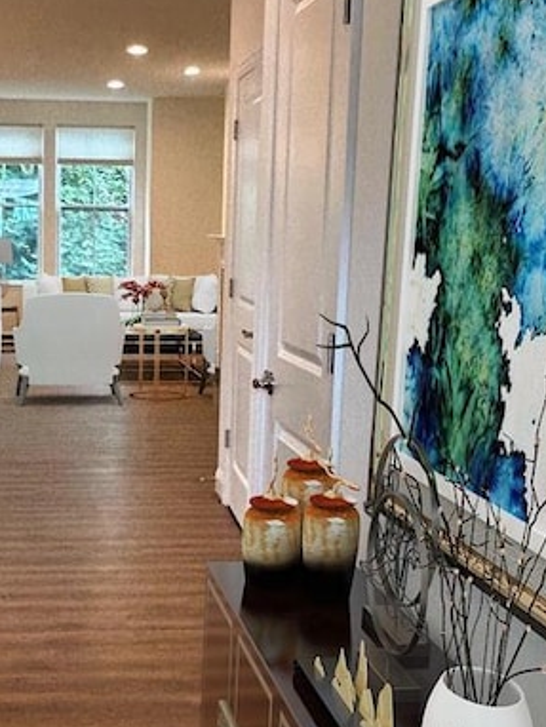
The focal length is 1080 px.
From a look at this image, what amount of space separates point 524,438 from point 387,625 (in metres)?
0.40

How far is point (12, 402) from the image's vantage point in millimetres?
8490

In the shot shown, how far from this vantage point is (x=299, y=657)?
1.69 meters

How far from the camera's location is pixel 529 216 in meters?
1.52

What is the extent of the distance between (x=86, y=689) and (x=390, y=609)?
1.72 m

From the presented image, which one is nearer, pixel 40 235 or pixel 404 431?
pixel 404 431

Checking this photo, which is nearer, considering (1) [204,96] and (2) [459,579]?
(2) [459,579]

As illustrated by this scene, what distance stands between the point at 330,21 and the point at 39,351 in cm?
606

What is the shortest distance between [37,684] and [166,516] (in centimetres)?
206

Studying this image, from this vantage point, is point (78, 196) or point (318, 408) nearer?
point (318, 408)

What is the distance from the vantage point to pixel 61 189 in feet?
41.1

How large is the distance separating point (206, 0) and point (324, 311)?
4.71 m

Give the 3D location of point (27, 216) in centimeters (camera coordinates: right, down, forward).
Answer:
(-287, -171, 1252)

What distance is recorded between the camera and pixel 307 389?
2938mm

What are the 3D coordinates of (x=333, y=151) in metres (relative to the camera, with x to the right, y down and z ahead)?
(0.14, -0.51, 2.69)

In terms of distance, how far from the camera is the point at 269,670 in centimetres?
169

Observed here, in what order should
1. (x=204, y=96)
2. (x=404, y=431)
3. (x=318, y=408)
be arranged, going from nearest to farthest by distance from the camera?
(x=404, y=431) → (x=318, y=408) → (x=204, y=96)

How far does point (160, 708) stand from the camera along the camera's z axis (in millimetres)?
3055

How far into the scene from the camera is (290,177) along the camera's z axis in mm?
3185

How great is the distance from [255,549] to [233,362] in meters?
3.34

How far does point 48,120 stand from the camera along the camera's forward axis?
12322 mm

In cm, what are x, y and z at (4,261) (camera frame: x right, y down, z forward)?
(-297, -112, 1180)

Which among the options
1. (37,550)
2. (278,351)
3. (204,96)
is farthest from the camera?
(204,96)
